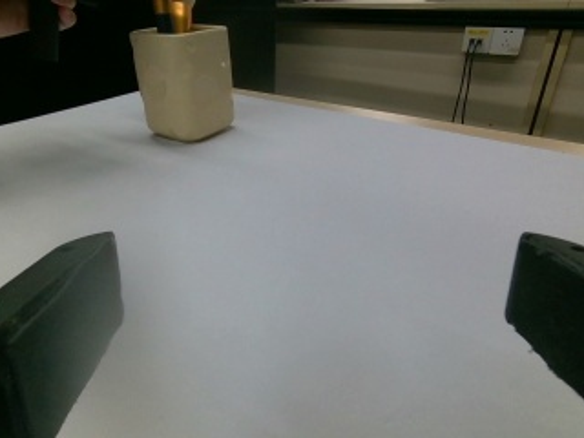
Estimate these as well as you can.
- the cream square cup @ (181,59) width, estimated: 96 millimeters.
